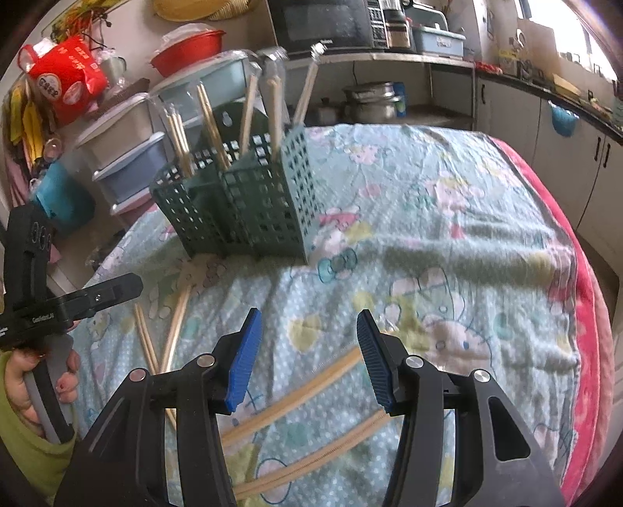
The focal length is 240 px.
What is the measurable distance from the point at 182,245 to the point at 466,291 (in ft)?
1.164

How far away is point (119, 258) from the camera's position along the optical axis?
34.6 cm

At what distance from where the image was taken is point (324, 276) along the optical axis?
8.88 inches

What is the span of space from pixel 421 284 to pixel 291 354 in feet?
0.414

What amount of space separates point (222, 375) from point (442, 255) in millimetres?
202

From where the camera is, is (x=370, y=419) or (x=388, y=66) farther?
(x=388, y=66)

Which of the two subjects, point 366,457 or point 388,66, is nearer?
point 366,457

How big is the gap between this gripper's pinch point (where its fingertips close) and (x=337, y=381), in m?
0.062

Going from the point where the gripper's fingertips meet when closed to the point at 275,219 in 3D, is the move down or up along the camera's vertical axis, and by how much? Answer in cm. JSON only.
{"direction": "up", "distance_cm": 7.1}

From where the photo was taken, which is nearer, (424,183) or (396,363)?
(396,363)

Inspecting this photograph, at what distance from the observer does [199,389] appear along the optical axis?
0.061 meters

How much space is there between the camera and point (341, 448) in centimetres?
11.6

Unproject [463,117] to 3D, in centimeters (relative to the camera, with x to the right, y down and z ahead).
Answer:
(91.4, -82.3, 101.8)

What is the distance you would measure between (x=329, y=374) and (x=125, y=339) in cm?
24.0

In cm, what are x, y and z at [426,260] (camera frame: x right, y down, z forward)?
(10.8, 0.4, 20.3)

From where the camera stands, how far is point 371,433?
0.120 meters

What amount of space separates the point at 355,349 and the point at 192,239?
23.0cm

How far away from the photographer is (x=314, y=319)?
196mm

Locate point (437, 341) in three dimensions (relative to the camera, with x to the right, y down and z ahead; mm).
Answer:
(99, 65, 156)

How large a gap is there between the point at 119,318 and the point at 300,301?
248 mm

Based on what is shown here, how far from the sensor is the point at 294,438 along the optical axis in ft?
0.418

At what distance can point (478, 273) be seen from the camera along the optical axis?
18.3cm

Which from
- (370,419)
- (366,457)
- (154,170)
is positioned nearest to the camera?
(366,457)

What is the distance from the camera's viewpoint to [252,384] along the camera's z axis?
163 millimetres

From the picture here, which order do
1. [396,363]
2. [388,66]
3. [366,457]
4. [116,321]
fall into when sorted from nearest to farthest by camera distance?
1. [396,363]
2. [366,457]
3. [116,321]
4. [388,66]

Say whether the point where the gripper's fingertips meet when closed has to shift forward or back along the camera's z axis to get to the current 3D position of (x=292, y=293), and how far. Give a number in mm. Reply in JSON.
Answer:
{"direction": "forward", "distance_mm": 86}

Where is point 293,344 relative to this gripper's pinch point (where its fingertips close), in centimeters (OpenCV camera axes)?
(-1.4, 3.4, 5.3)
